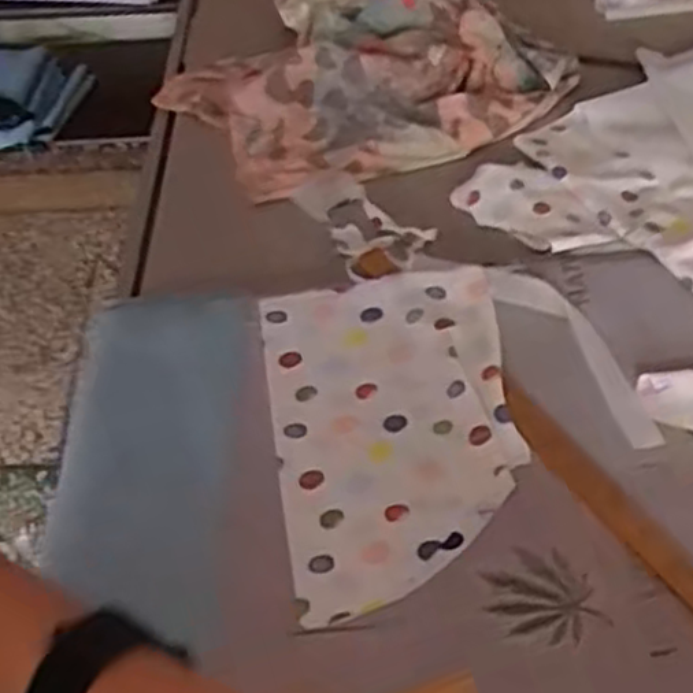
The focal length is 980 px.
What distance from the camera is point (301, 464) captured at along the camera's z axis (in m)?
0.778

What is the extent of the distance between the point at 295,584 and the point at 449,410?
18.6cm

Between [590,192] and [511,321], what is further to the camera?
[590,192]

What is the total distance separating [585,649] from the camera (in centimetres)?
65.4

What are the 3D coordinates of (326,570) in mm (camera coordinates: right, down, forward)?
(-12, 159, 709)

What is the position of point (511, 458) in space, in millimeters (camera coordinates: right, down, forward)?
(130, 87, 756)

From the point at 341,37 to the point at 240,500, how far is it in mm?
630

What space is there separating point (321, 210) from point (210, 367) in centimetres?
22.7

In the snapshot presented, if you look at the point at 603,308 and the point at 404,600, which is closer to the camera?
the point at 404,600

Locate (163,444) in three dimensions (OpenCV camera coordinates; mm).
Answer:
(-139, 75, 788)

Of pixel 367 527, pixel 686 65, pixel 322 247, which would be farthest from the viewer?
pixel 686 65

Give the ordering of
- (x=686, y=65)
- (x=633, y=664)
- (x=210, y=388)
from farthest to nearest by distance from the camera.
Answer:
1. (x=686, y=65)
2. (x=210, y=388)
3. (x=633, y=664)

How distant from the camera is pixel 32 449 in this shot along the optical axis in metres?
1.889

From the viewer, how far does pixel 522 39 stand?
1126 mm

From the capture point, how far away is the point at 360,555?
714 mm

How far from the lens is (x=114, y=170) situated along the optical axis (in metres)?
2.469

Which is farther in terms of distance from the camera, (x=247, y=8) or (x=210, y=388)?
(x=247, y=8)

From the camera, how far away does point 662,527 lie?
0.702 meters

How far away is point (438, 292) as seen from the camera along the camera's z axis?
872mm

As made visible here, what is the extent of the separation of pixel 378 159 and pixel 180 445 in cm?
40.0

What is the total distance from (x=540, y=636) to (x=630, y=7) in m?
0.874

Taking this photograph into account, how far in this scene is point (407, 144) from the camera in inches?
40.76

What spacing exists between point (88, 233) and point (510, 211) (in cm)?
153.2
